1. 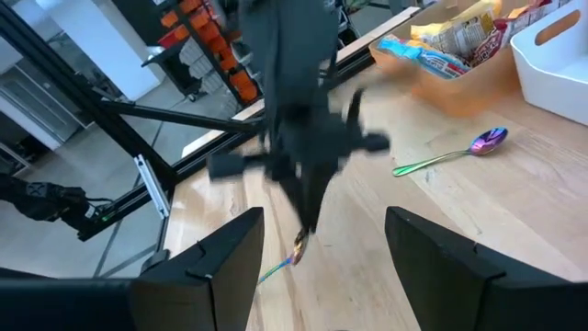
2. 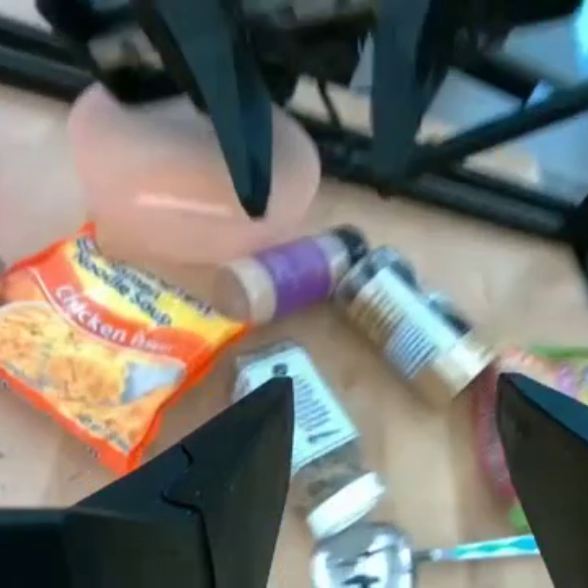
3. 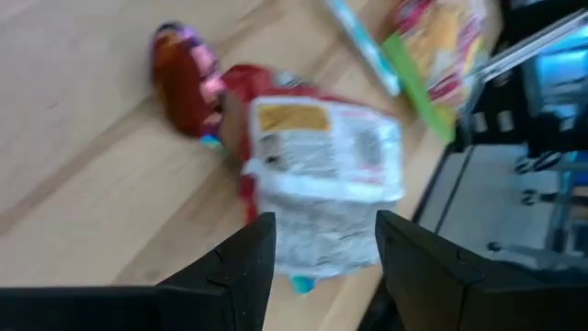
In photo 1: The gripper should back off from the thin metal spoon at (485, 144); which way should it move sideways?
Left.

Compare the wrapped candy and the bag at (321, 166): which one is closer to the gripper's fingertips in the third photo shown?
The bag.

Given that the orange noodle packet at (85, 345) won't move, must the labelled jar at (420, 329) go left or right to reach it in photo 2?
Left.

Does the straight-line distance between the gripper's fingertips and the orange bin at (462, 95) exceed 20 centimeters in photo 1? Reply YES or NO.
YES.

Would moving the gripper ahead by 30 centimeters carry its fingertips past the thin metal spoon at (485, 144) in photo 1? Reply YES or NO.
YES.

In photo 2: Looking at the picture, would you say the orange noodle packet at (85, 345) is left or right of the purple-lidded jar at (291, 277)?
Left.

